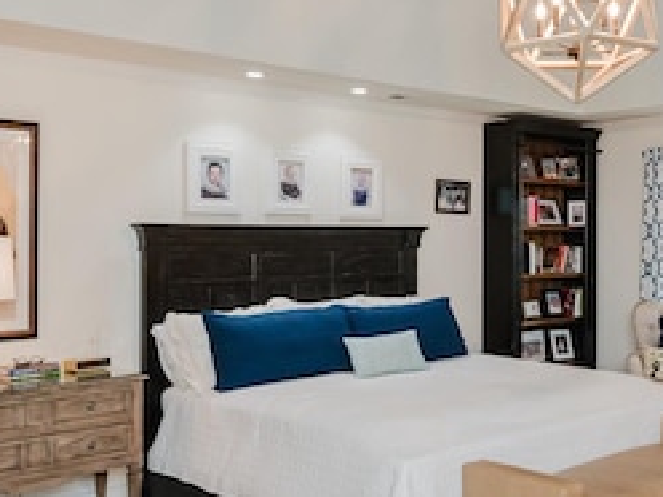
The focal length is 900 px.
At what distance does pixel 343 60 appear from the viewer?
5.13 metres

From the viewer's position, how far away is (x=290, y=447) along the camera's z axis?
3.95 meters

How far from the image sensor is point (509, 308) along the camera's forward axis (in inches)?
258

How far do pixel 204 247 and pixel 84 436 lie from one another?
1.28 metres

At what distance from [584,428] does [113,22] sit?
2.81 meters

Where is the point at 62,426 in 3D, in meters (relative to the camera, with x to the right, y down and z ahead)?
(-1.18, 0.79, 4.27)

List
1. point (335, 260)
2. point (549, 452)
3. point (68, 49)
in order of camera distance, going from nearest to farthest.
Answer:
point (549, 452), point (68, 49), point (335, 260)

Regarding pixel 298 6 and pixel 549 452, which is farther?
pixel 298 6

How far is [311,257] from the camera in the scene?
5.63 metres

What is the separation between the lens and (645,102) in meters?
6.15

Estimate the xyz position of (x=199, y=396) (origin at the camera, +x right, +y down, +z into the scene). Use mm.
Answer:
(-632, 729, 4617)

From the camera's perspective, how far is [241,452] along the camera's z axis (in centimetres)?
422

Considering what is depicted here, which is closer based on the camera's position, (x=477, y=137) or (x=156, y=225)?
(x=156, y=225)

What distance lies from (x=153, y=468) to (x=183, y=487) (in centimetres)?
28

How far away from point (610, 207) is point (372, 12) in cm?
291

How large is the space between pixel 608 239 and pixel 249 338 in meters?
3.59

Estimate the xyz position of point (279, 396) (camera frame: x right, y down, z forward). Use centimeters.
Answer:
(-23, 69, 433)

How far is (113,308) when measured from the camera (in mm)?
4972

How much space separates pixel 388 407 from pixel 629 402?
1.15 meters

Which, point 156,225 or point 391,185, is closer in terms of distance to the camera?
point 156,225

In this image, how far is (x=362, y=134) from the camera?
6.03m

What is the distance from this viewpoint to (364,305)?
531 cm

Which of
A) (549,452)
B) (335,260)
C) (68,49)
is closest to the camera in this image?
(549,452)
